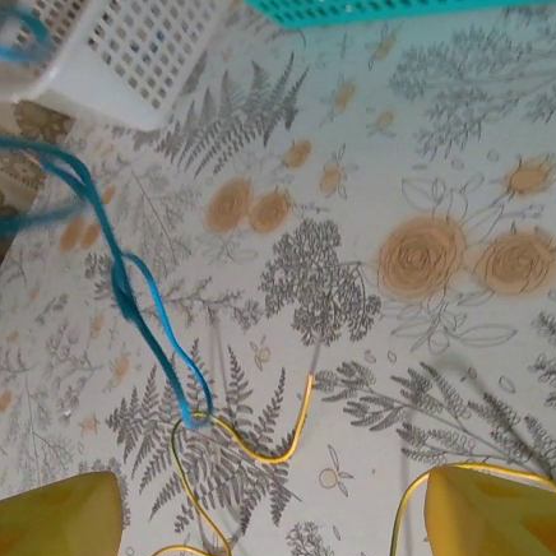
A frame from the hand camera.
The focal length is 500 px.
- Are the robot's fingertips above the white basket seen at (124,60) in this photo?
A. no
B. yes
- A
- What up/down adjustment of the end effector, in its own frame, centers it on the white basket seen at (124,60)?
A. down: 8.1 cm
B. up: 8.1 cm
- B
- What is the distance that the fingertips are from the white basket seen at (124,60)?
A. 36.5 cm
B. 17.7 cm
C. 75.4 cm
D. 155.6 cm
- A
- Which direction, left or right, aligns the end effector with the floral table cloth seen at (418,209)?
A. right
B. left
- A
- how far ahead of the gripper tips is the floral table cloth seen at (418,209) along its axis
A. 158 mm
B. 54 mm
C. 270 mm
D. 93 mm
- A
